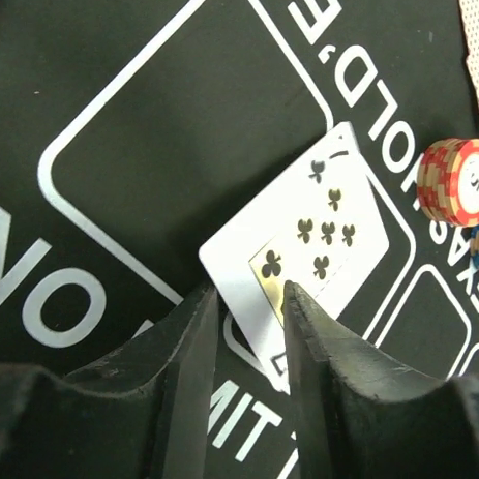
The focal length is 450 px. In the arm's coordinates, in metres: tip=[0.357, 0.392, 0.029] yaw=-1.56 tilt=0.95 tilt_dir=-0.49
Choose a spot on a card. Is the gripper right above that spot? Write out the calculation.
Card: pixel (305, 233)
Spot straight below the gripper: (234, 313)
Gap right in the image ≈ 0.029 m
Gap up in the image ≈ 0.028 m
Image right, in the arm's axes = (cos(yaw), sin(yaw)) = (cos(-1.56), sin(-1.56)) = (0.011, -1.000)
Image up, in the arm's axes = (-sin(yaw), cos(yaw)) = (1.000, 0.011)
Move = gap right · image right + gap up · image up = 0.029 · (0.011, -1.000) + 0.028 · (1.000, 0.011) = (0.028, -0.029) m
Target = tip + move = (0.357, 0.392) + (0.028, -0.029) = (0.385, 0.363) m
Distance to move = √(0.028² + (-0.029)²) = 0.040 m
Lined up (within 0.02 m)? 0.040 ≥ 0.02, so no
